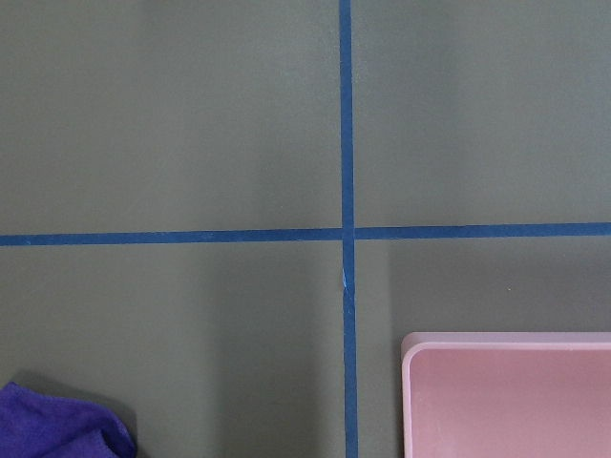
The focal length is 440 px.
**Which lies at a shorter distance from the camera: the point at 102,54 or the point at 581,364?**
The point at 581,364 is closer.

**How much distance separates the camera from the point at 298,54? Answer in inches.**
15.3in from the camera.

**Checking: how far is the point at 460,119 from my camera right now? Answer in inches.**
It's 14.5in away.

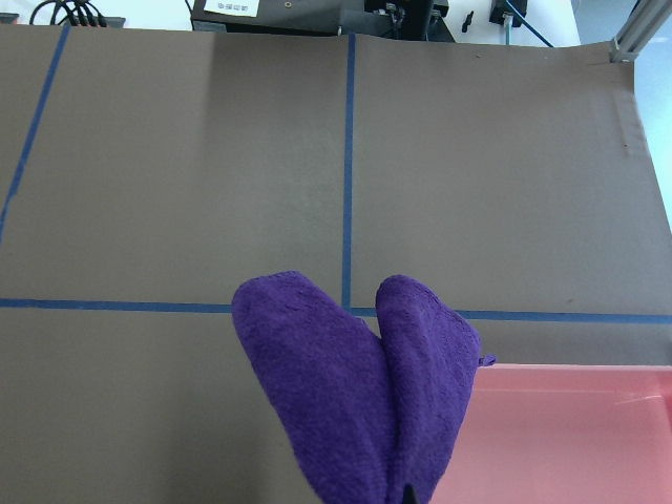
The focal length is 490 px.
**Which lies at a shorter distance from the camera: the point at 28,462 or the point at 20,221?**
The point at 28,462 is closer.

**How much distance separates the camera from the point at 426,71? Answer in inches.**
26.7in from the camera.

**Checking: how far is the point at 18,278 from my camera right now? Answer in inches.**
It's 21.3in away.

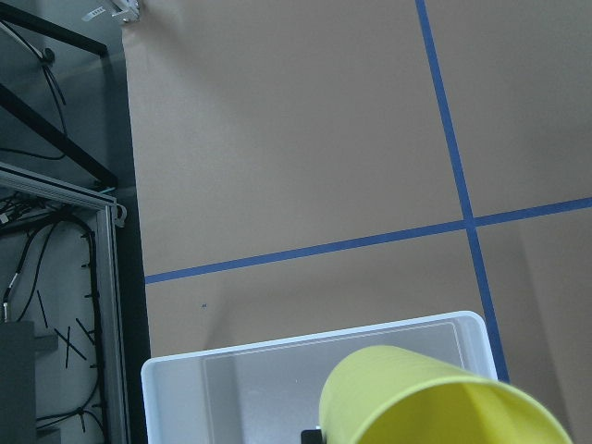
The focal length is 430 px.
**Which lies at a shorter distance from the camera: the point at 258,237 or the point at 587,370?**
The point at 587,370 is closer.

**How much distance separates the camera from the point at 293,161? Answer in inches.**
20.4in from the camera.

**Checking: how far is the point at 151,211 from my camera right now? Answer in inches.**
It's 21.9in away.

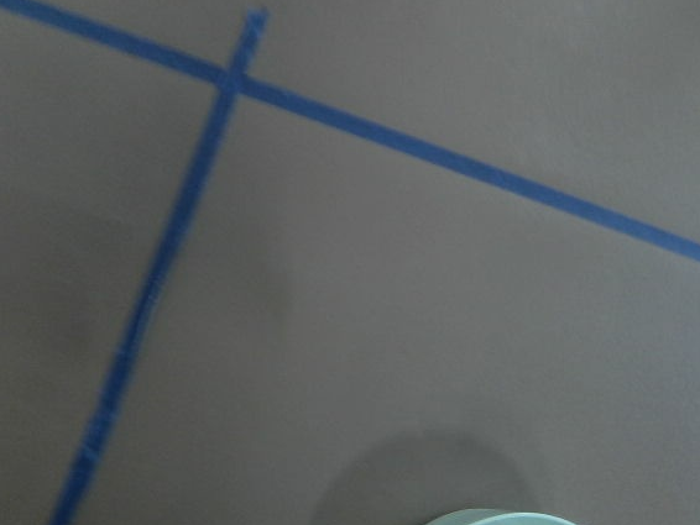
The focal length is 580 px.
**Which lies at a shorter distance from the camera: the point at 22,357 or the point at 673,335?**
The point at 22,357 is closer.

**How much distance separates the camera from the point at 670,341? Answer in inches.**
12.5in from the camera.

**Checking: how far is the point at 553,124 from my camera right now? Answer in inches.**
It's 12.5in away.

